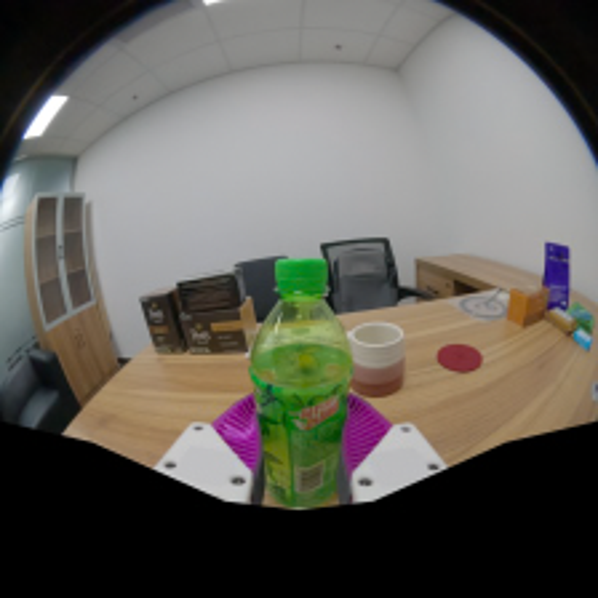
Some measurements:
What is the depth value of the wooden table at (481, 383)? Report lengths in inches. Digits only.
9.5
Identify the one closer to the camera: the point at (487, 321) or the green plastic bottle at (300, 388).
green plastic bottle at (300, 388)
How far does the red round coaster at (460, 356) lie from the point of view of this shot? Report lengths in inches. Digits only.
12.6
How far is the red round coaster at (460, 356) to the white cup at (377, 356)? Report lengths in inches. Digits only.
7.3
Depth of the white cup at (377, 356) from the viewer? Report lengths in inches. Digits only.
10.8
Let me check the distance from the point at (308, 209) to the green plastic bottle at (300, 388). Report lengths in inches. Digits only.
65.5
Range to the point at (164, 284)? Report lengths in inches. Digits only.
69.0
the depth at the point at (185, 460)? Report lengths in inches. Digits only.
2.5
